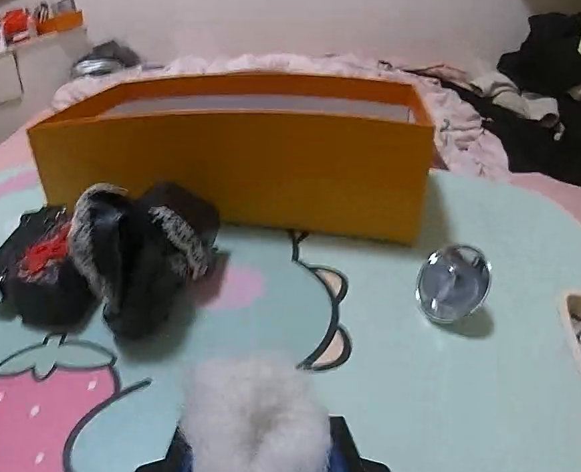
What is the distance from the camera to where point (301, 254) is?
0.680ft

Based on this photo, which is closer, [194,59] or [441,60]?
[194,59]

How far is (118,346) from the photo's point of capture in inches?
6.01

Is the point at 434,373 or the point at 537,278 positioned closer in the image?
the point at 434,373

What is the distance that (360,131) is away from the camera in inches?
7.28

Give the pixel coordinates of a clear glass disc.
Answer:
(453,283)

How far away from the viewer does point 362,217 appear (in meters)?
0.211

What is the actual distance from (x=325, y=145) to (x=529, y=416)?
14.4 centimetres

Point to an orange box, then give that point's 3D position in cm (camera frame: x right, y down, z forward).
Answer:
(235,180), at (-2.8, -2.9, 21.1)

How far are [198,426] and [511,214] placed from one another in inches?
9.72

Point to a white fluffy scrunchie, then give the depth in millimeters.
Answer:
(258,460), 89 millimeters

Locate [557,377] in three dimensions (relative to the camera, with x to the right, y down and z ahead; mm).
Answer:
(113, 51, 140)

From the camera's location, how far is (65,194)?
0.776 feet

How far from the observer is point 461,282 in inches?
6.21

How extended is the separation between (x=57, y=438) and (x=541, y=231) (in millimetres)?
287

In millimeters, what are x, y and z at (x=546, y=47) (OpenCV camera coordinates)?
(716, -577, 920)

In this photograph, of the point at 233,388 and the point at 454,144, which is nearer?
the point at 233,388

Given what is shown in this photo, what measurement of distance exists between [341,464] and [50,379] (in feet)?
0.390

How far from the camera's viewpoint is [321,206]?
211 millimetres

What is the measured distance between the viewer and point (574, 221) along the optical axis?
25.7 cm
